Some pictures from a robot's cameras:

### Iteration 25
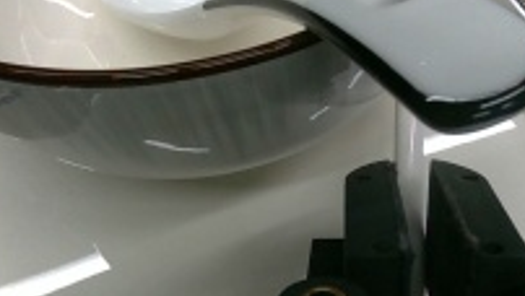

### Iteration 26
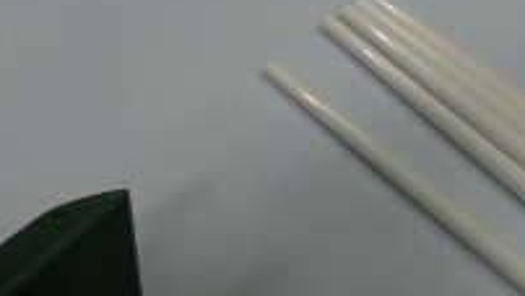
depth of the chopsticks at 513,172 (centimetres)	12
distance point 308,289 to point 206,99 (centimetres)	5
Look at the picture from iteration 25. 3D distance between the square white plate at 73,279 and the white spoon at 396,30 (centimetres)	10
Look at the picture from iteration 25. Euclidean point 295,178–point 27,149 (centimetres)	7
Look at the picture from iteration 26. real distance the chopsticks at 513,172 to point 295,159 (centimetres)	5
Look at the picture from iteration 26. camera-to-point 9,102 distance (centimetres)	14
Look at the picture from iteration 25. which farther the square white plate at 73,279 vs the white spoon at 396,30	square white plate
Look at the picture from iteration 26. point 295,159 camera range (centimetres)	13
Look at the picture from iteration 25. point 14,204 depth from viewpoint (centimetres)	14
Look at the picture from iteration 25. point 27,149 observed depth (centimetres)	15
